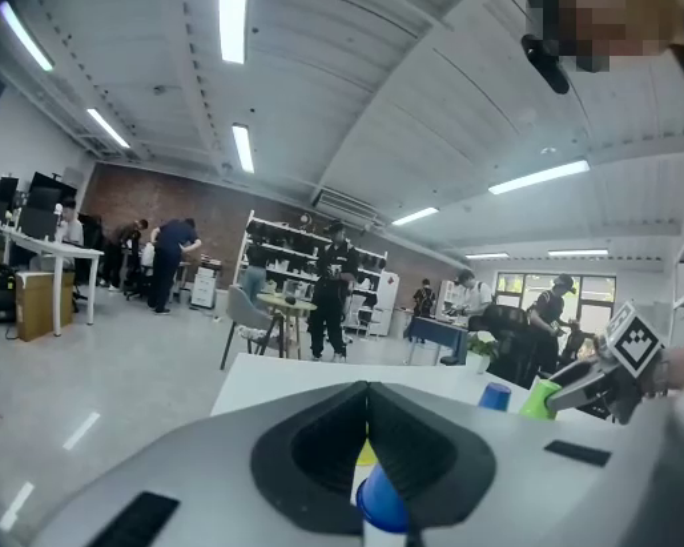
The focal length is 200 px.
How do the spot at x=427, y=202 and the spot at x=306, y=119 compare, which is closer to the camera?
The spot at x=306, y=119
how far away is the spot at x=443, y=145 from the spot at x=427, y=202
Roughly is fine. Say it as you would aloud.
One hundred fifty-seven centimetres
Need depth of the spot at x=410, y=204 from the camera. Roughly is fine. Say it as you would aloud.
Three hundred eighty-two centimetres
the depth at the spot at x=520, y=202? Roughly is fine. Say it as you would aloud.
Two hundred forty-four centimetres
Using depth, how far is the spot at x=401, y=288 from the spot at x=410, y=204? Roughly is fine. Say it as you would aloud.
One hundred ninety-six centimetres
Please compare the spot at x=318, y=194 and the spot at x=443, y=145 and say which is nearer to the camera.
The spot at x=443, y=145
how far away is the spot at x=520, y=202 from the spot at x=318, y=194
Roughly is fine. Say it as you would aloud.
Three hundred seventy-seven centimetres
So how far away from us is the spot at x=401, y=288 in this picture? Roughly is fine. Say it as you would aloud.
Four hundred sixty-seven centimetres
